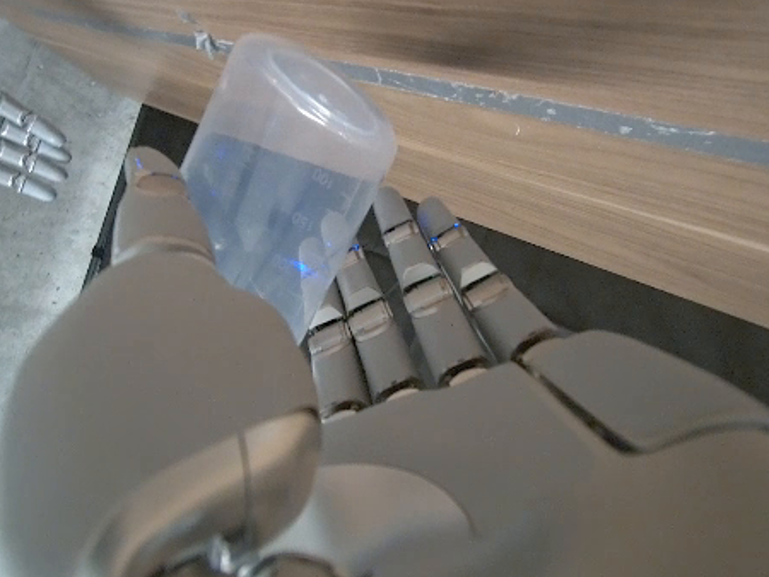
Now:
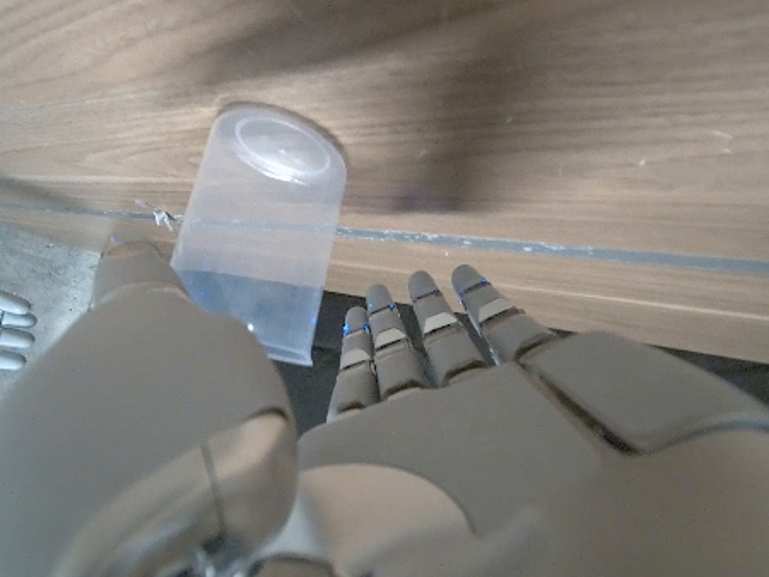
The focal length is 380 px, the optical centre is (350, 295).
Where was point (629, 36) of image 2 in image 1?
out of view
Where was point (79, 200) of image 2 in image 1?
[118, 7]
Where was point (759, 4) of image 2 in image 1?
out of view
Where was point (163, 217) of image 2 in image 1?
[204, 41]
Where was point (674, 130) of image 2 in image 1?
out of view
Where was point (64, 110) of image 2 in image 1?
out of view
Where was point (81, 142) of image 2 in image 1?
out of view
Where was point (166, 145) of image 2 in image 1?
out of view
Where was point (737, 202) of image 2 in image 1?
out of view
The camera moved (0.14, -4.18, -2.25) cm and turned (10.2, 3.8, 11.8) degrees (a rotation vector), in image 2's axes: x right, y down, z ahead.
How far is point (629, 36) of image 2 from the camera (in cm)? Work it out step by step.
Same point in image 1: out of view, so can't triangulate
Estimated depth ≈ 9.5 cm
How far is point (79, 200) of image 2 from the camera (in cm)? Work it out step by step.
Same point in image 1: (118, 7)
Lens distortion: small, but non-square pixels can throw off triangulation
Estimated depth ≈ 41.2 cm
